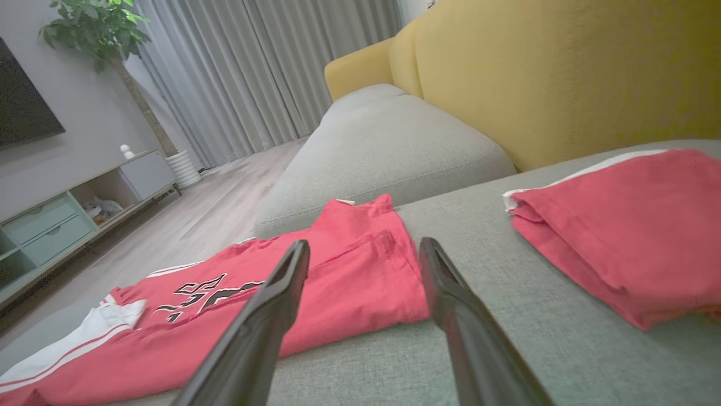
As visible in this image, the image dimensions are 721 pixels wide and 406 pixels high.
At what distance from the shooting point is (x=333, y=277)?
0.757 feet

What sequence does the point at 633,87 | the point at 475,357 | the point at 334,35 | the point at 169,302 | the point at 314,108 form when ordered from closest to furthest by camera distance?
the point at 475,357
the point at 169,302
the point at 633,87
the point at 334,35
the point at 314,108

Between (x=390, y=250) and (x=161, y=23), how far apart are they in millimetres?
4116

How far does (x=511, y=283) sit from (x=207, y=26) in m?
3.933

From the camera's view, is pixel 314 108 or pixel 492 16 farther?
pixel 314 108

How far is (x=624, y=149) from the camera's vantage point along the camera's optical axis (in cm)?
34.4

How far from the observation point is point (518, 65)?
47.9 cm

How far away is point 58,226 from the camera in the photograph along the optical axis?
164.3cm

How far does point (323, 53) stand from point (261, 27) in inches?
27.51

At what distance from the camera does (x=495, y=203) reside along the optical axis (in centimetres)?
28.7

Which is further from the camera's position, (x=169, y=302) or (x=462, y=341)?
(x=169, y=302)

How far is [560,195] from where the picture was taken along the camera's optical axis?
201 mm

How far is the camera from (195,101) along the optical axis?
328.2 cm

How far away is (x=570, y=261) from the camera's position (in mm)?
173

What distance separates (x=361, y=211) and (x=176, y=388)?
0.240m

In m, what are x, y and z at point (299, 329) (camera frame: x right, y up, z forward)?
(-0.043, -0.074, 0.197)

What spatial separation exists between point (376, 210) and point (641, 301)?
0.251 m

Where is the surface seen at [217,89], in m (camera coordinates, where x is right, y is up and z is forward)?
(-1.692, 1.602, 3.227)

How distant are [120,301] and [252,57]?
11.445 ft

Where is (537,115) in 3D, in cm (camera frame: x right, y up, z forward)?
(30.2, 18.8, 46.7)

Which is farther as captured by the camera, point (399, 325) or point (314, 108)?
point (314, 108)

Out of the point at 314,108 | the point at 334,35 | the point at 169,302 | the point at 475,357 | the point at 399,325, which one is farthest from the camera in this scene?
the point at 314,108

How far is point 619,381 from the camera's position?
0.402 ft
